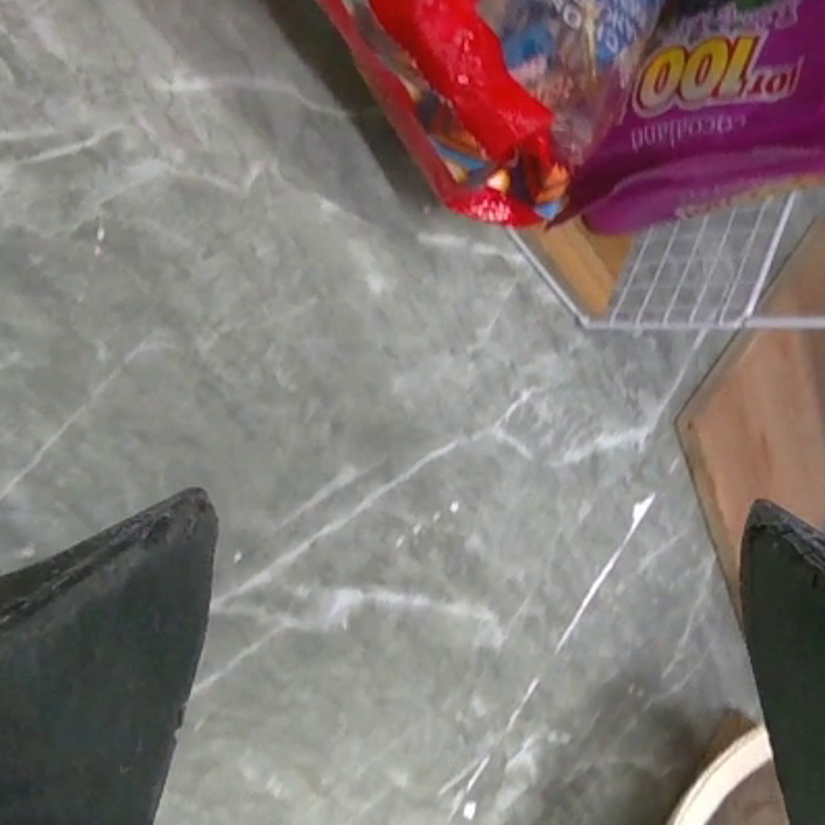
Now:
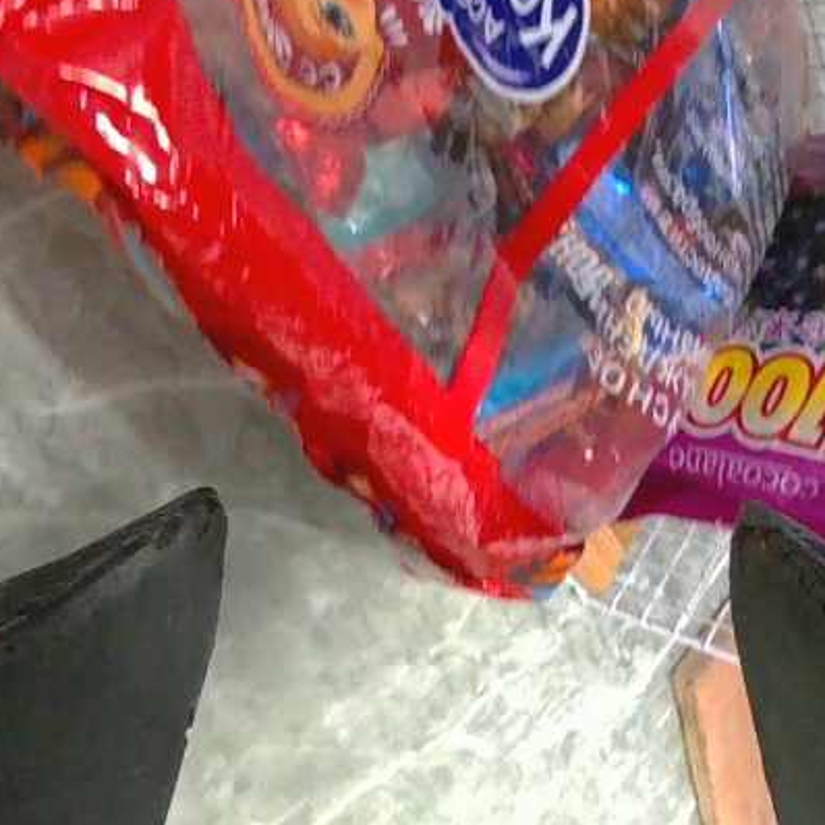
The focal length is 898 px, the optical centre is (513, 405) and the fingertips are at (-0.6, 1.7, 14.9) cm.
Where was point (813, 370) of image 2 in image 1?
[729, 43]
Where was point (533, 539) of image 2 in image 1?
[531, 119]
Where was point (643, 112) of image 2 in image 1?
out of view
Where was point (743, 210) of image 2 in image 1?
out of view
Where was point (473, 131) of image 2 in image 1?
out of view
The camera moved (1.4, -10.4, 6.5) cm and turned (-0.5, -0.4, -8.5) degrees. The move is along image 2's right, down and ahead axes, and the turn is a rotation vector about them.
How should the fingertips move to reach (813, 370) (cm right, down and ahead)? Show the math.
Match in image 1: (729, 43)
Lens distortion: small
Corrected for the turn = (729, 43) rotated by (0.5, 0.4, 8.5) degrees = (788, 70)
Parallax in y = 70 - 370 = -300 px
Pixels from centre = 70 - 405 = -335 px
Depth = (focal length * move down - pixels from centre * move ahead) / parallax = (898 * (-10.4) - (-335) * 6.5) / (-300) = (-9339.2 - (-2177.5)) / (-300) = -7161.7 / (-300) = 23.9 cm
Right of the camera = (x - centre x) * depth / focal length = (813 - 513) * 23.9 / 898 = 8.0 cm
Down from the camera = (y - centre y) * depth / focal length = (370 - 405) * 23.9 / 898 = -0.9 cm
Offset = (right, down, depth) - fingertips = (8.0, -0.9, 23.9) - (-0.6, 1.7, 14.9) = (8.6, -2.6, 9.0) cm
Between the fingers? no
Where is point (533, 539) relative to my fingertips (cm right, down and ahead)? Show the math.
Match in image 1: (531, 119)
Lens distortion: small
Corrected for the turn = (531, 119) rotated by (0.5, 0.4, 8.5) degrees = (580, 117)
Parallax in y = 117 - 539 = -422 px
Pixels from centre = 117 - 405 = -288 px
Depth = (focal length * move down - pixels from centre * move ahead) / parallax = (898 * (-10.4) - (-288) * 6.5) / (-422) = (-9339.2 - (-1872)) / (-422) = -7467.2 / (-422) = 17.7 cm
Right of the camera = (x - centre x) * depth / focal length = (533 - 513) * 17.7 / 898 = 0.4 cm
Down from the camera = (y - centre y) * depth / focal length = (539 - 405) * 17.7 / 898 = 2.6 cm
Offset = (right, down, depth) - fingertips = (0.4, 2.6, 17.7) - (-0.6, 1.7, 14.9) = (1.0, 0.9, 2.8) cm
Between the fingers? no
